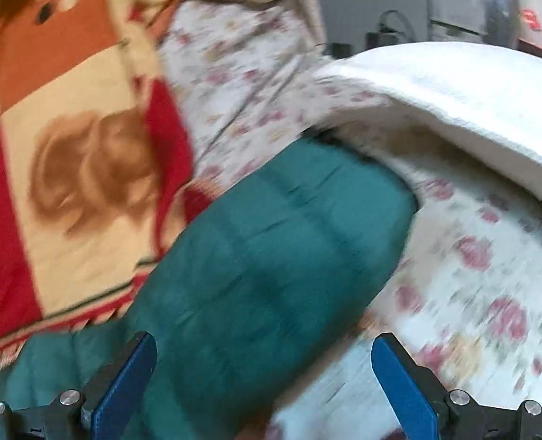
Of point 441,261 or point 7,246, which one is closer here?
point 441,261

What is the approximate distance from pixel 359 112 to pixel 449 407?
0.32 meters

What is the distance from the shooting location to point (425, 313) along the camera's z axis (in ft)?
0.50

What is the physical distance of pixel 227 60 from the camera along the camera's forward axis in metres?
0.34

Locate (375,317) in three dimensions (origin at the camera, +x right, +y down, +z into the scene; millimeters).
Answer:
(64, 57, 162)

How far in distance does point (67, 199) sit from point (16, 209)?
0.07m

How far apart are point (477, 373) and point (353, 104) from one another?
12.18 inches

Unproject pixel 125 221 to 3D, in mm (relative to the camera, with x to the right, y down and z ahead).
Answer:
(-151, -2, 278)

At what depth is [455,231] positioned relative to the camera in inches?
7.28

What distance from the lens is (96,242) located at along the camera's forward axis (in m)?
0.27

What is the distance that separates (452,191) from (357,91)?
20.7 cm

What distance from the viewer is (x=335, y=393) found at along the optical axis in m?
0.14

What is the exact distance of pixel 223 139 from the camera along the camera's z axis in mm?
335

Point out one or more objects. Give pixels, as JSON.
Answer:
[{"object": "jacket sleeve", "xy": [266, 272]}]

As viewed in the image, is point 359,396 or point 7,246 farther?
point 7,246

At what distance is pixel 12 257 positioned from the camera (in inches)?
9.35

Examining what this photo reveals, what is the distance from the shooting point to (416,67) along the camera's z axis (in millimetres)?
176

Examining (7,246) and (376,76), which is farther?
(7,246)
